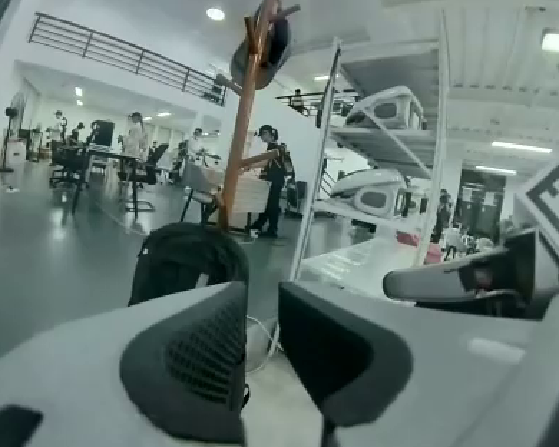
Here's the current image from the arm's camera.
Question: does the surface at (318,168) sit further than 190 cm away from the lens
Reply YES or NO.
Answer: NO

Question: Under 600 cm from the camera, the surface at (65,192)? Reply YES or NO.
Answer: YES

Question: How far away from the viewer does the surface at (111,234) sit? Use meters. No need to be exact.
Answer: approximately 1.84 m

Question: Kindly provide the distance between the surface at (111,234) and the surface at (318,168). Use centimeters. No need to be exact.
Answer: approximately 207 cm

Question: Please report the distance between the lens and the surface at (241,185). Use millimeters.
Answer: approximately 2312 mm

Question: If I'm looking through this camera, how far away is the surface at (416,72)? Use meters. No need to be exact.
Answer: approximately 0.92 m

